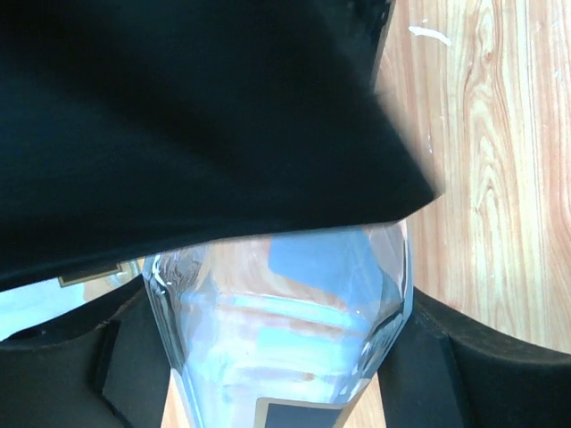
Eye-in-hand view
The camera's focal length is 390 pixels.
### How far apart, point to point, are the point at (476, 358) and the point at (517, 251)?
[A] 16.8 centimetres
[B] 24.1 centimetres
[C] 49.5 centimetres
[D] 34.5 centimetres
[B] 24.1 centimetres

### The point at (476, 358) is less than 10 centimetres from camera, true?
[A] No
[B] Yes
[B] Yes

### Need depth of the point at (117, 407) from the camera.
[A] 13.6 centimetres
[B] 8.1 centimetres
[B] 8.1 centimetres

